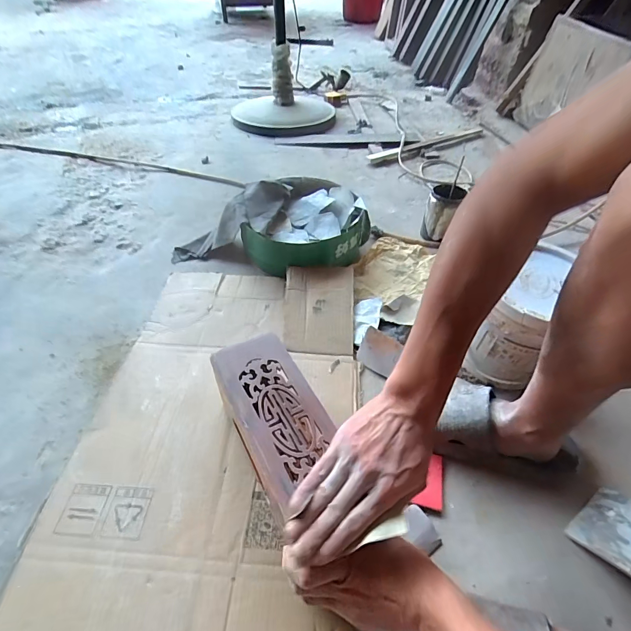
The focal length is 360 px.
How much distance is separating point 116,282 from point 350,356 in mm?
513

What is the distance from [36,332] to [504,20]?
1.725 metres

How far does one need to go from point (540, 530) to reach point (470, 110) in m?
1.464

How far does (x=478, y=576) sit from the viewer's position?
1.414 feet

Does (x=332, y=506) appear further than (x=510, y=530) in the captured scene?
No

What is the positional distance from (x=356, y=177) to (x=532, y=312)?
738 millimetres

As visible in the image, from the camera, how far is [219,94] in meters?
1.553

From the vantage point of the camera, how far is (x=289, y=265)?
0.734m

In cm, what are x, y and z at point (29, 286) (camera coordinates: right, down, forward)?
(-58.6, -6.0, 74.6)

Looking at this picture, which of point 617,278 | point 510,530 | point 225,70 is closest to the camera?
point 617,278

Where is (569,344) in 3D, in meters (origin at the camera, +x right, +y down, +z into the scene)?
(0.233, 0.027, 0.333)

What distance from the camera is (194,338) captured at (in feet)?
2.143

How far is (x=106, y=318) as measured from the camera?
0.696 metres

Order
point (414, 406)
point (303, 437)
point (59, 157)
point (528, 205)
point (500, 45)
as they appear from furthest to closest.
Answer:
point (500, 45) → point (59, 157) → point (303, 437) → point (414, 406) → point (528, 205)

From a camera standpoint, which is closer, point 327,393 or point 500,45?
point 327,393

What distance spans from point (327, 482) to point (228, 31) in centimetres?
252.6

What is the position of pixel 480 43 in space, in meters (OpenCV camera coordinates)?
(0.646, -1.060, 1.420)

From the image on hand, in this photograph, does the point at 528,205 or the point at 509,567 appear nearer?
the point at 528,205

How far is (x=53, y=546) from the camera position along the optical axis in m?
0.421

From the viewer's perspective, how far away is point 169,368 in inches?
23.87

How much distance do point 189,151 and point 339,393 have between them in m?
0.963

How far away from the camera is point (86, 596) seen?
394mm

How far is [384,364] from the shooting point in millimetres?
617
